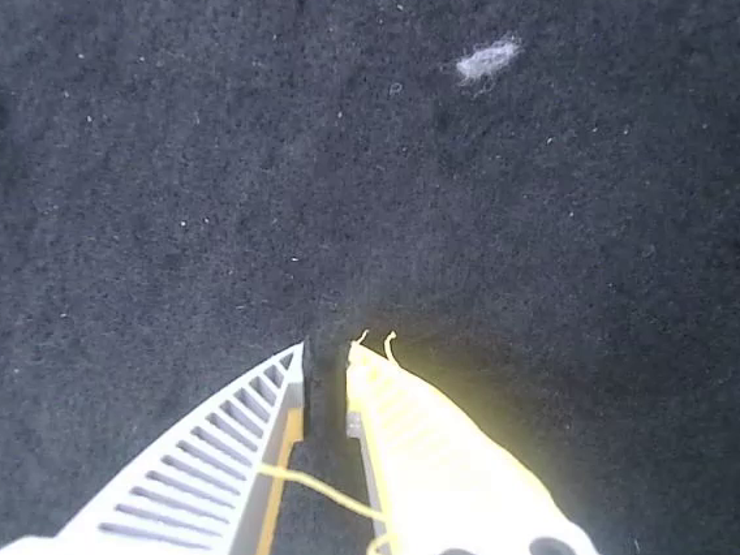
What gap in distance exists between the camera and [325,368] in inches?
5.30

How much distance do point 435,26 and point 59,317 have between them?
0.110 m

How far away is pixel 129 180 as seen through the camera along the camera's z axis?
13.9cm

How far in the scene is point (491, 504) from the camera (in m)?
0.082

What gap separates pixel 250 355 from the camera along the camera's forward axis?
0.135 meters

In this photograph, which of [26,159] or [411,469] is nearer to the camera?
[411,469]

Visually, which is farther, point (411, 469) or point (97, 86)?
point (97, 86)

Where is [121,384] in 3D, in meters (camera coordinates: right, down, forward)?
(-0.057, 0.025, 0.137)

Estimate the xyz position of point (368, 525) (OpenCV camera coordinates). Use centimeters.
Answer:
(0.0, 5.5, 13.2)

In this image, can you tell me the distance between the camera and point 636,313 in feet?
0.426

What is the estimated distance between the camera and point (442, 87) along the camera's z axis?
135 millimetres

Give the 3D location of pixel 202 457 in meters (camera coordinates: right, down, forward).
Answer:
(-0.026, 0.028, 0.093)

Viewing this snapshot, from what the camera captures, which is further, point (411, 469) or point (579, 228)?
point (579, 228)

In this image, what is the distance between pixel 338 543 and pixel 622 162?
0.106 meters

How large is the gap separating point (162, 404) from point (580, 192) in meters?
0.106

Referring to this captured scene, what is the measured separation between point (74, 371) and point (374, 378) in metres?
0.073

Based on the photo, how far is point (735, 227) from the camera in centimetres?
12.9

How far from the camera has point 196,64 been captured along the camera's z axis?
0.139 m

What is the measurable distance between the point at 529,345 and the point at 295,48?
0.284 feet

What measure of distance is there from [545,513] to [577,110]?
9.0cm

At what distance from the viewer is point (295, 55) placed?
0.138 meters
